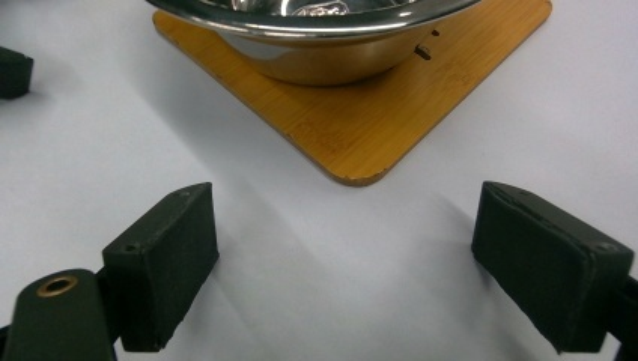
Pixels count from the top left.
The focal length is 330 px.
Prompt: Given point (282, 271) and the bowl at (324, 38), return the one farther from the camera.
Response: Between point (282, 271) and the bowl at (324, 38), the one lying at greater depth is point (282, 271).

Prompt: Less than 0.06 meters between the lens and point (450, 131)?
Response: no

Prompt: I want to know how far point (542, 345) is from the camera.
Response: Point (542, 345) has a depth from the camera of 0.088 meters.

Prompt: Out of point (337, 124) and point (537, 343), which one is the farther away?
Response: Between point (337, 124) and point (537, 343), the greater distance from the camera belongs to point (337, 124).

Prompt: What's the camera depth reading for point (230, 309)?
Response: The distance between the lens and point (230, 309) is 0.095 meters.

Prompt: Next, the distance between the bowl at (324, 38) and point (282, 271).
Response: The estimated distance from point (282, 271) to the bowl at (324, 38) is 0.067 meters.

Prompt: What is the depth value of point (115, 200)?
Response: The camera is separated from point (115, 200) by 0.114 meters.

